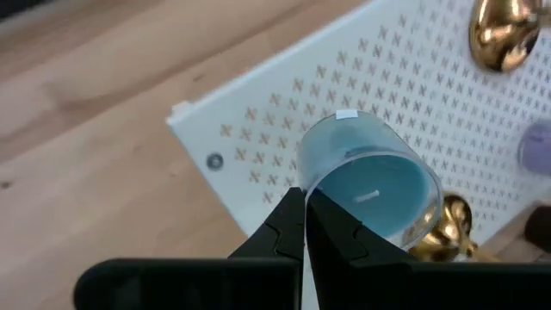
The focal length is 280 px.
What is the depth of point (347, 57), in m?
0.165
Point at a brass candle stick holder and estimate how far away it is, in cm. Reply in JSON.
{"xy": [446, 242], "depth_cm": 21.0}
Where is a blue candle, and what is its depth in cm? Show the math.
Position in the image: (360, 164)
Edges: (306, 134), (438, 211)
Span in the image = sqrt((438 - 306)**2 + (211 - 134)**2) = 153 px
True span ~ 6.4 cm
Distance from the camera = focal length * true span / span in the image = 280 * 6.4 / 153 = 11.7 cm
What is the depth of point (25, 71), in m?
0.236
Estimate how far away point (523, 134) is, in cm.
23.7
